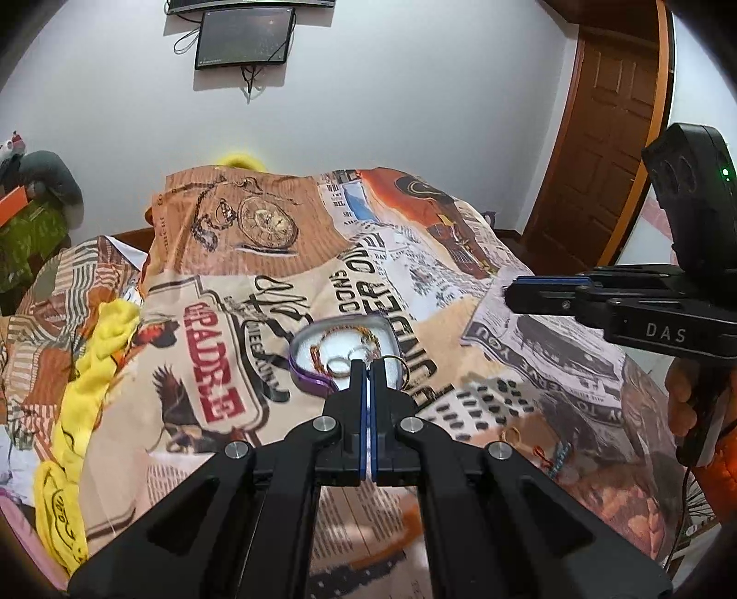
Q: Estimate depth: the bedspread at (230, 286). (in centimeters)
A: 40.3 cm
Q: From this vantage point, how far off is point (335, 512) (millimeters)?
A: 153 mm
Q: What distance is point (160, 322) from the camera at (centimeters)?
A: 24.2 cm
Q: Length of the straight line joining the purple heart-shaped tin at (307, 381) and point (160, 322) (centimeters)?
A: 17.7 cm
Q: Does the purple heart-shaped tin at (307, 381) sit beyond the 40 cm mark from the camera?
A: no
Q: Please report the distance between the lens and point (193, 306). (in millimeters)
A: 361 mm
